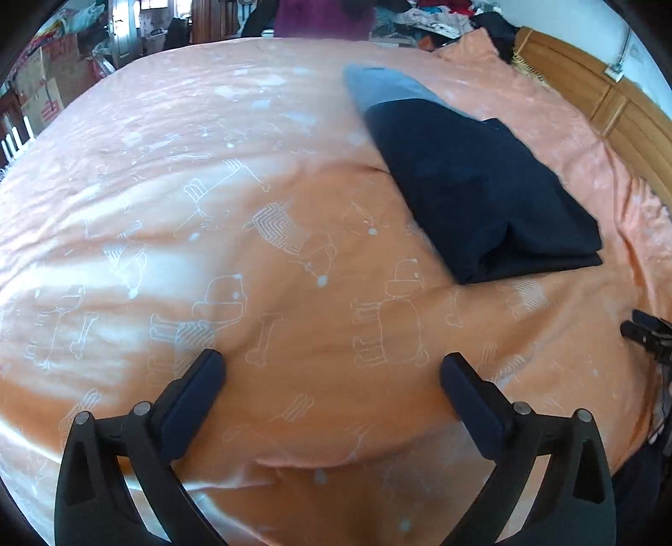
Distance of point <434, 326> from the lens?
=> 122 mm.
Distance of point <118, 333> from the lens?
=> 90 mm.
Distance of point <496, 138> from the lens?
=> 222 mm.
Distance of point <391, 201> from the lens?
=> 177 mm.
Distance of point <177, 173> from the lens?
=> 154 mm.
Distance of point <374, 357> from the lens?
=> 110 mm.
